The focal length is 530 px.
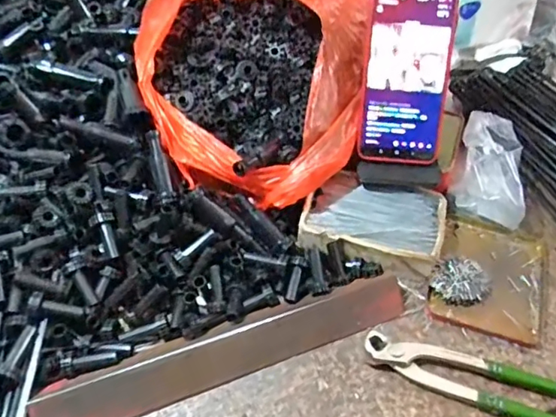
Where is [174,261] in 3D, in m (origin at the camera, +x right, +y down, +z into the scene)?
(-0.084, 0.044, 0.447)

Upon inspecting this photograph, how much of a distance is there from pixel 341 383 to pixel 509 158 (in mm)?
265

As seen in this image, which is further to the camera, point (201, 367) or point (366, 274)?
point (366, 274)

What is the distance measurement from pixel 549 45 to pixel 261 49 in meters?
0.441

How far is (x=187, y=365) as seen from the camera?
418mm

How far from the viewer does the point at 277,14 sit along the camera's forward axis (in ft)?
1.871

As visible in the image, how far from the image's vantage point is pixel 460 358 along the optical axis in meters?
0.415

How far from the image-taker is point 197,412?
402 mm

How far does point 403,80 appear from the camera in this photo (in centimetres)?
47.1

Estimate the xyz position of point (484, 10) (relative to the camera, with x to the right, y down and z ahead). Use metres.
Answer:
(0.268, -0.256, 0.653)

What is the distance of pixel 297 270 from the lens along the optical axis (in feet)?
1.491

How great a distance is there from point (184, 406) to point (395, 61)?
336mm

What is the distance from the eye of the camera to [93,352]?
0.417m

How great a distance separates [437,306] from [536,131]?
243mm

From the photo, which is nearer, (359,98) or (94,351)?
(94,351)

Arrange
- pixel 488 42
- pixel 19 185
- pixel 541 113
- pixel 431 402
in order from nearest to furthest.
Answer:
pixel 431 402, pixel 19 185, pixel 541 113, pixel 488 42

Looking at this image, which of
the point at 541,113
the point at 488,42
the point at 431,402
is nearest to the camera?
the point at 431,402

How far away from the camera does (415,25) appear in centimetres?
45.7

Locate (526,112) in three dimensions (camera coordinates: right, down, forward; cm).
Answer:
(27.7, -10.7, 56.3)

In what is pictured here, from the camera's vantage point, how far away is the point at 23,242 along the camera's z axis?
1.420 feet

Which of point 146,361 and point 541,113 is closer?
point 146,361

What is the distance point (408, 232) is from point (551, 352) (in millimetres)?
157

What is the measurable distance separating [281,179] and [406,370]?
19.0cm
